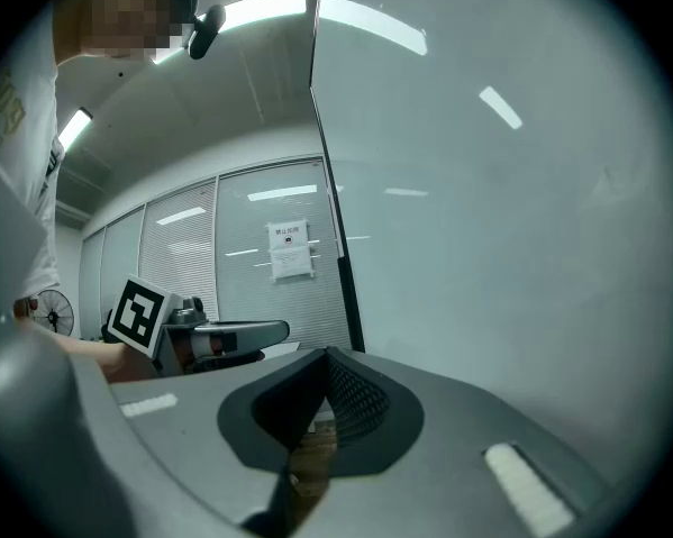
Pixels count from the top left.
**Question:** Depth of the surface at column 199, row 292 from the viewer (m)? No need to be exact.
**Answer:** About 1.20 m.

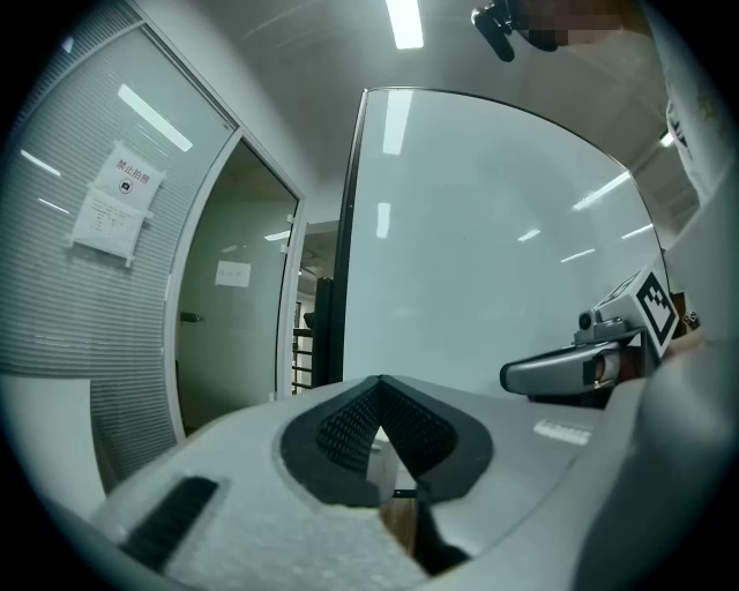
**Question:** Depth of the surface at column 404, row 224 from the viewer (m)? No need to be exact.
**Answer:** About 0.23 m.

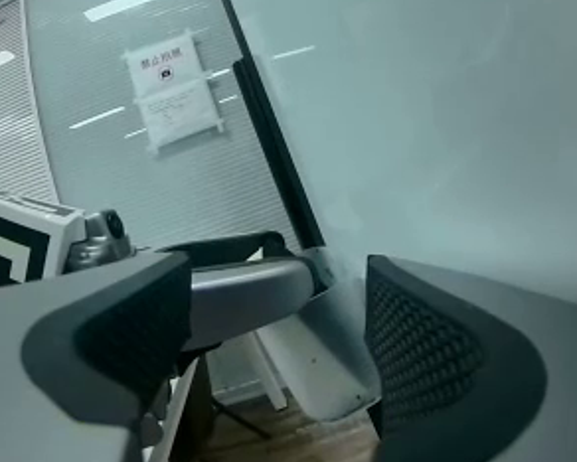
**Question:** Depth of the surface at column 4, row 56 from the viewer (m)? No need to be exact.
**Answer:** About 0.96 m.

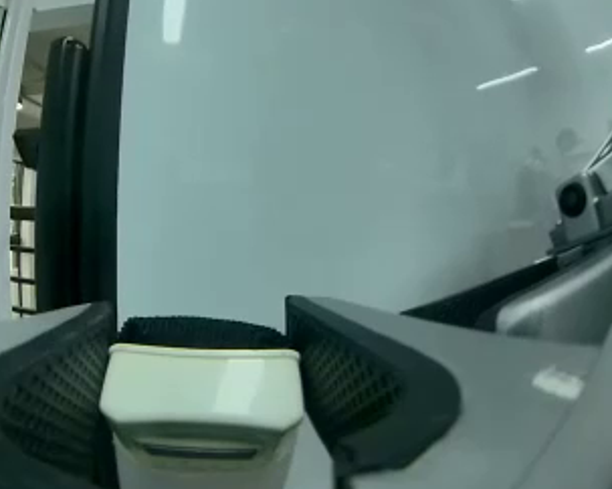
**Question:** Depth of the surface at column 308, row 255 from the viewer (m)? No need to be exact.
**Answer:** About 0.17 m.

